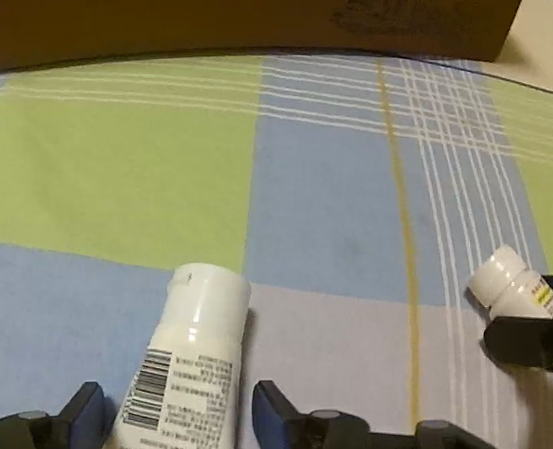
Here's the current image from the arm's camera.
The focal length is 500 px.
The surface at [420, 119] — depth in centimeters? Leave out the unit. -> 26.9
How far does the surface at [406, 141] lie from the point of view of this shot in centimeters? Leave out the unit. -> 25.7
How far is the surface at [190, 286] from me, looking through this camera in centimeters? Leave out the unit. -> 15.5
Could you estimate how far the surface at [508, 155] is from the camera in centimeters? Leave out the unit. -> 26.3
